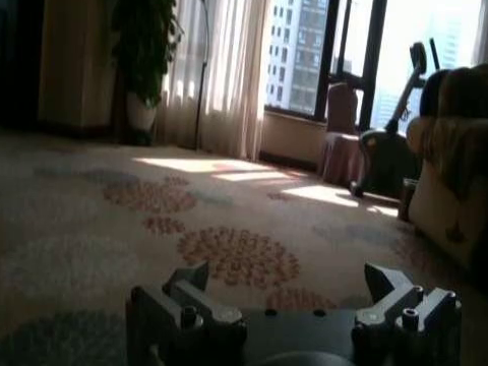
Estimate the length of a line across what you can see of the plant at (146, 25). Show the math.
Actual size ≈ 67.3 cm
Edges: (112, 25), (179, 25)
Size in pixels = 179 - 112 = 67 px
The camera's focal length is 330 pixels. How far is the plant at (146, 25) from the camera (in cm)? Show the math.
Distance from the camera = focal length · actual size / size in pixels = 330 · 67.3 / 67 = 331.5 cm
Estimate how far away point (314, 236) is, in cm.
198.0
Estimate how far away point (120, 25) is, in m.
3.37
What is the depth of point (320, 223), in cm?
222.4
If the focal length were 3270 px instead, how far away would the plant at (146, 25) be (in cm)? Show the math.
Distance from the camera = focal length · actual size / size in pixels = 3270 · 67.3 / 67 = 3284.6 cm
